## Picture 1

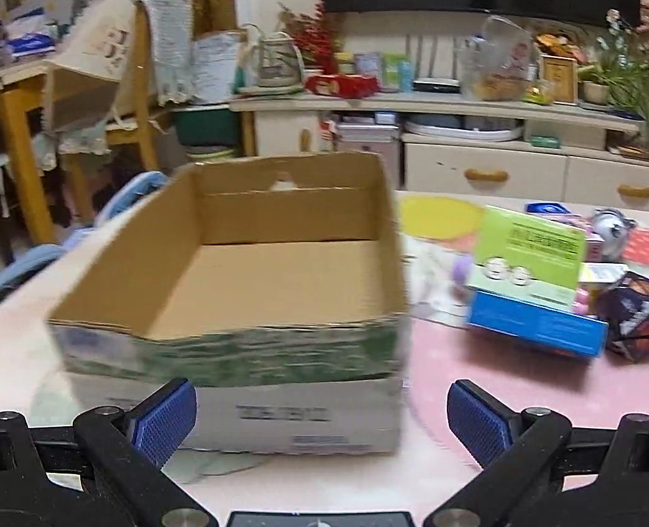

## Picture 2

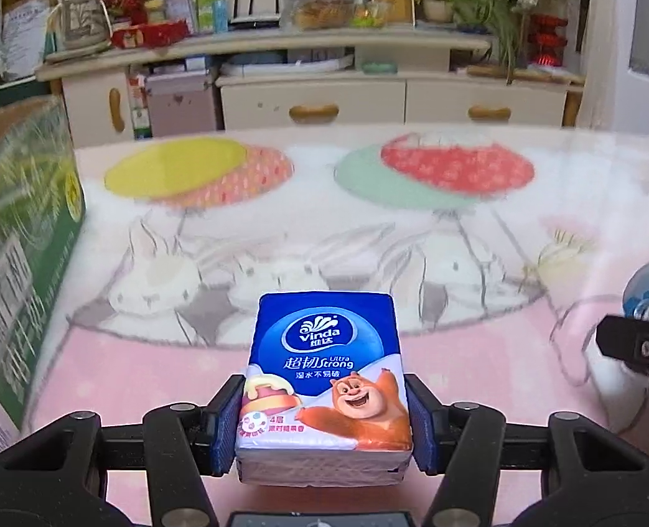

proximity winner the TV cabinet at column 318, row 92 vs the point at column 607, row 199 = The point at column 607, row 199
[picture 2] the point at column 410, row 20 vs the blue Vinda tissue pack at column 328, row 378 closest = The blue Vinda tissue pack at column 328, row 378
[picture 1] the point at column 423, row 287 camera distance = 0.40 m
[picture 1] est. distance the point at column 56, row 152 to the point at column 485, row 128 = 1.50 m
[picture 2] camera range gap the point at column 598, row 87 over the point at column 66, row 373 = 0.92 m
